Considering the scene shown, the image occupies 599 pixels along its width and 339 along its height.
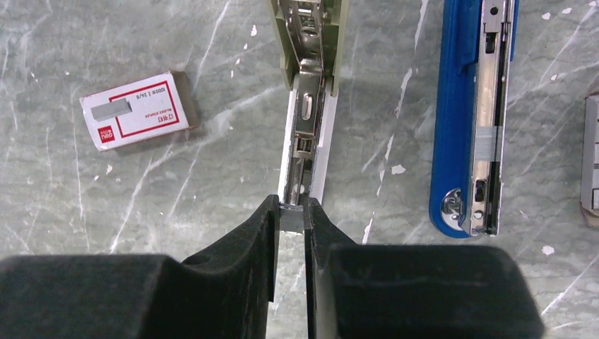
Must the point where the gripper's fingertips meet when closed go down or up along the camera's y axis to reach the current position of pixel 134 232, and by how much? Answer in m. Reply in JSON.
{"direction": "down", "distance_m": 0.030}

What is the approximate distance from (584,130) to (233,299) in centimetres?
23.0

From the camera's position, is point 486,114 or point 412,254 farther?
point 486,114

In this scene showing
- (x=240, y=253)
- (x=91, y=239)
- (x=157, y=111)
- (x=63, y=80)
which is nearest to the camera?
(x=240, y=253)

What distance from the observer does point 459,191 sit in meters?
0.189

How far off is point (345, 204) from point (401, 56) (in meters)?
0.101

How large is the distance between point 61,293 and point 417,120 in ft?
0.638

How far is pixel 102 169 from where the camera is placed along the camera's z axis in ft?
0.736

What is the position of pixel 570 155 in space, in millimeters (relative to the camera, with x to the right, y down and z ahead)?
(165, -8, 188)

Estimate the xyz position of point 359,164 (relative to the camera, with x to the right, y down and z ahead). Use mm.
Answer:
(36, -2, 204)

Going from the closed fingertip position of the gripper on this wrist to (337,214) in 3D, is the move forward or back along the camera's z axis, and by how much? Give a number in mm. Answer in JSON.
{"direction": "forward", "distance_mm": 62}

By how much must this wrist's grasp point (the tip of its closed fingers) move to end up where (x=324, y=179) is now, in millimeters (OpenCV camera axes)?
(19, -11, 55)

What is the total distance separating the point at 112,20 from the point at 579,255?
34.7cm

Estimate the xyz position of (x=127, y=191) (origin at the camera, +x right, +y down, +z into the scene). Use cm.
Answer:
(-13.1, 1.7, 22.5)

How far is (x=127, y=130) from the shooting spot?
20.0cm

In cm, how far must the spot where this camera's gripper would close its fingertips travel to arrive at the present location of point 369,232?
8.4

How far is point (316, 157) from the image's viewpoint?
0.600ft

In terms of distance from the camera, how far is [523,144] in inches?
7.49

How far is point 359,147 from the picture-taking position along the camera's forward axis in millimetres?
202

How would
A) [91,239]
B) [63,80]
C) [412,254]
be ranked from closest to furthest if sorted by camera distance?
[412,254] → [63,80] → [91,239]

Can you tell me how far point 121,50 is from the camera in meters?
0.207

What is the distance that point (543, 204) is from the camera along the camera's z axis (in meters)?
0.195

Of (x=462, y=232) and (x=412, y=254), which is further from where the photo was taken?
(x=462, y=232)

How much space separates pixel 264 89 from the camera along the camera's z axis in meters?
0.201

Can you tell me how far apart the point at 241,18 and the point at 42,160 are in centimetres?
18.5
